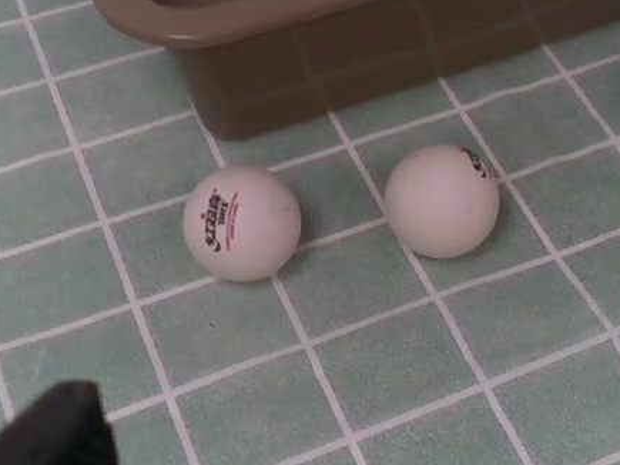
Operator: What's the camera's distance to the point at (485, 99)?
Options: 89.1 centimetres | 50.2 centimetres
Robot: 50.2 centimetres
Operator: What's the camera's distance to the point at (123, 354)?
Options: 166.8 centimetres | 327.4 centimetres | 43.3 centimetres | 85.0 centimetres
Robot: 43.3 centimetres
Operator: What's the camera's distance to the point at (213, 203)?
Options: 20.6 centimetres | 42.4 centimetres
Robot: 42.4 centimetres
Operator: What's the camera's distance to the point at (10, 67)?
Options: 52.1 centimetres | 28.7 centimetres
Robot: 52.1 centimetres
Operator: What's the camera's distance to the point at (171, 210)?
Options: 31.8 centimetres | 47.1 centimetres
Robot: 47.1 centimetres
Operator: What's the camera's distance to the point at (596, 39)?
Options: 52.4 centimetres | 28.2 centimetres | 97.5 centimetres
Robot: 52.4 centimetres
